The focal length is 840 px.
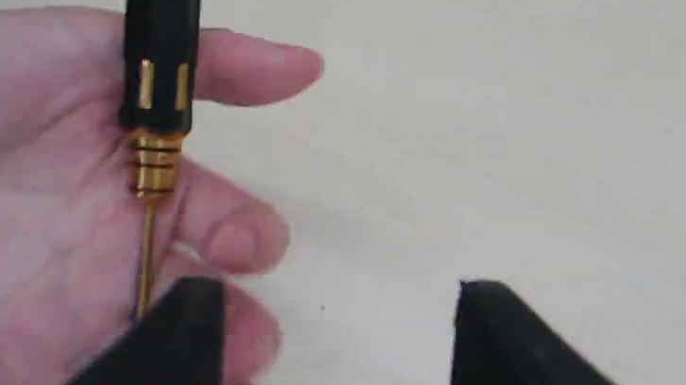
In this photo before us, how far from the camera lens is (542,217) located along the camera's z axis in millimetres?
357

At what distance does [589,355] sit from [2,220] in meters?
0.229

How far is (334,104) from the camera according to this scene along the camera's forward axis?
366mm

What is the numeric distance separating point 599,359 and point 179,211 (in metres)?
0.201

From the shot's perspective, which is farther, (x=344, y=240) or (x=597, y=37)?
(x=597, y=37)

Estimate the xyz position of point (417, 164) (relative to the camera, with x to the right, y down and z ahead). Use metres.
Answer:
(0.032, -0.012, 0.360)

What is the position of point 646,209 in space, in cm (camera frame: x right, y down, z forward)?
(12.9, 0.7, 36.5)

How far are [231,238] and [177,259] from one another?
0.021m

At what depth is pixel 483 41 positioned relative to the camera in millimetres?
388

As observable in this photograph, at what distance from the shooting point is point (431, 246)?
13.62 inches

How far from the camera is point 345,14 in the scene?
38.5cm

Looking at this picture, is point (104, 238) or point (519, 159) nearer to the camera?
point (104, 238)

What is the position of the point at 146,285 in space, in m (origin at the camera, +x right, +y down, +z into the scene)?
(-0.047, 0.022, 0.202)

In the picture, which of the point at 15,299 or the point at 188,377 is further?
the point at 15,299

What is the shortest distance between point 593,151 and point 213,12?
7.07 inches

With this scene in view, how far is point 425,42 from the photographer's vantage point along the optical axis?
1.259ft

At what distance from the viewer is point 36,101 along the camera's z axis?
0.644 feet

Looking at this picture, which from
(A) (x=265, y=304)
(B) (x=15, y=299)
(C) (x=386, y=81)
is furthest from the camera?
(C) (x=386, y=81)

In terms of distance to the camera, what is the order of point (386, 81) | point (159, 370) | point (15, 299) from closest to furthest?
point (159, 370), point (15, 299), point (386, 81)

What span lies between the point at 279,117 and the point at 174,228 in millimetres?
161

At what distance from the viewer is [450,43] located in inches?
15.18

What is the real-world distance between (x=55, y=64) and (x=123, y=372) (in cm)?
12.4

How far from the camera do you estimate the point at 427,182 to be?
1.170 feet
